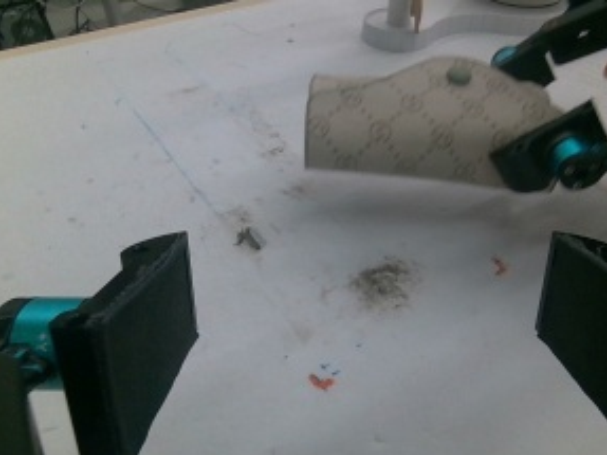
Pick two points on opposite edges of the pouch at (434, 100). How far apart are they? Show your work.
Real size ≈ 5.2 cm
Edges: (427, 176), (439, 58)
Size in pixels = √((439 − 427)² + (176 − 58)²) = 119 px
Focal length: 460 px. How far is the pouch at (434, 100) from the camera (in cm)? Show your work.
Distance from the camera = focal length × real size ÷ size in pixels = 460 × 5.2 ÷ 119 = 20.1 cm
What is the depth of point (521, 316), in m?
0.190
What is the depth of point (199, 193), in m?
0.242
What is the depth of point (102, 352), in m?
0.067
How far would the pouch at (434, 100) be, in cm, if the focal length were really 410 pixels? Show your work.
Distance from the camera = focal length × real size ÷ size in pixels = 410 × 5.2 ÷ 119 = 17.9 cm
